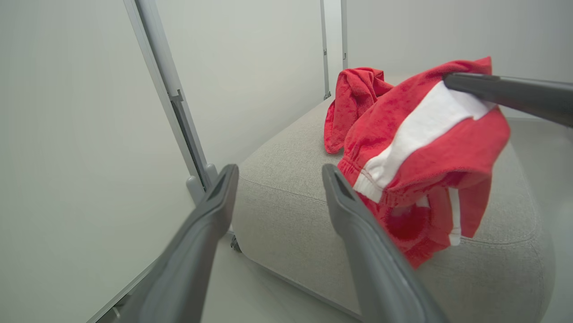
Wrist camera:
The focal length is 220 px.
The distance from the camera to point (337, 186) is 9 cm.
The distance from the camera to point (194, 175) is 72 cm.
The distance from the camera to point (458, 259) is 26 cm.
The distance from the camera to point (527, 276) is 24 cm.
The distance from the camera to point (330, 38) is 132 cm.
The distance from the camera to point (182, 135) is 66 cm.
